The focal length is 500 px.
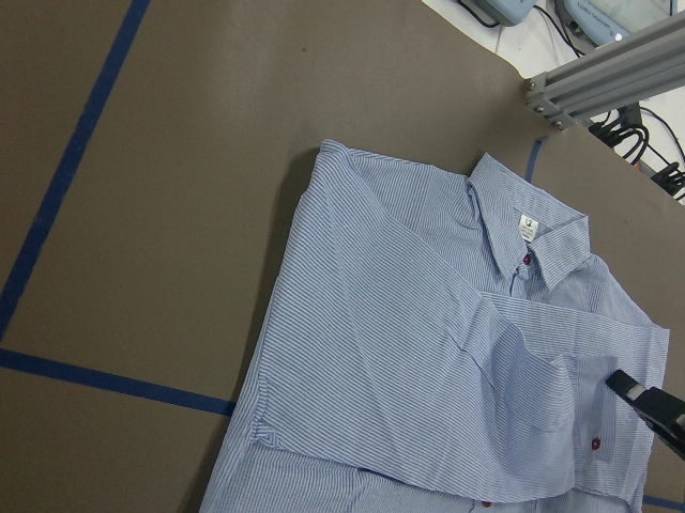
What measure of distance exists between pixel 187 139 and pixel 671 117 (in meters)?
0.935

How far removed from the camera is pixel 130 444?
314mm

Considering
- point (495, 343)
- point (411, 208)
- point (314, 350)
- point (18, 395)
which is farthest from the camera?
point (495, 343)

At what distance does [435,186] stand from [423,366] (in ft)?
0.537

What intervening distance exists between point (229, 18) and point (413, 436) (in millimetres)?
363

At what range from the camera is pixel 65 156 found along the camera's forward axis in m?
0.309

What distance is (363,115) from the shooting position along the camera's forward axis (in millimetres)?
430

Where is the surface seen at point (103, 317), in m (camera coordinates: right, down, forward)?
(-0.150, 0.037, 0.312)

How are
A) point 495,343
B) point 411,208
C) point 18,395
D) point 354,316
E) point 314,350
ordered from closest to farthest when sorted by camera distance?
point 18,395 → point 314,350 → point 354,316 → point 411,208 → point 495,343

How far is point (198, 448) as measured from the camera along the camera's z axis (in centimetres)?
33.6

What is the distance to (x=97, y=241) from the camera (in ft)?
1.031

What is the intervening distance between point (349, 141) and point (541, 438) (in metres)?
0.325

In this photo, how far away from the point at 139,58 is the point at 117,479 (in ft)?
0.903

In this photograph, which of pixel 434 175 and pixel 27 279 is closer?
pixel 27 279

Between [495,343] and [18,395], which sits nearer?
[18,395]

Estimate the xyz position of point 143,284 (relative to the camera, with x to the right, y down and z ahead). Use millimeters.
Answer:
(-130, 17, 326)

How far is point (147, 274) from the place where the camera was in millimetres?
328

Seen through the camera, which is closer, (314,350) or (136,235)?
(136,235)

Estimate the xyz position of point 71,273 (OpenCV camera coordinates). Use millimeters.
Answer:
(-167, 8, 305)

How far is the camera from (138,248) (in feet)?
1.071

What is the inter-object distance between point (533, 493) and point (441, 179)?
321 mm

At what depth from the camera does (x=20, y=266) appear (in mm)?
292

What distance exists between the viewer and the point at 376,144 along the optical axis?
434 mm
